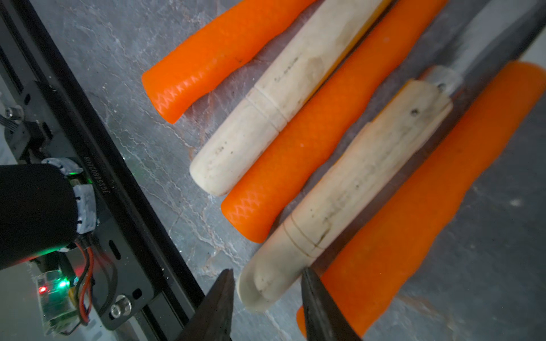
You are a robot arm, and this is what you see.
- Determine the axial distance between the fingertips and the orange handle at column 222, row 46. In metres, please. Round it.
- 0.05 metres
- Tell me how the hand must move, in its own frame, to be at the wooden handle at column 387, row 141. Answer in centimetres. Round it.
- Right 5 centimetres, then up 6 centimetres, then forward 1 centimetre
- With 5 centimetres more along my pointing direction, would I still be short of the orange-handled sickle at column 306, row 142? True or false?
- False
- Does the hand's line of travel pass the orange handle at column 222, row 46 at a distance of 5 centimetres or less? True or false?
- False
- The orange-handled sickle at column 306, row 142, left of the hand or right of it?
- Right
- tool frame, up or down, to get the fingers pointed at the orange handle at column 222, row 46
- Up
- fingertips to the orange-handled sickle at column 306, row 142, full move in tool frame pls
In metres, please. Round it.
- Right 0.02 metres, then up 0.06 metres, then forward 0.02 metres
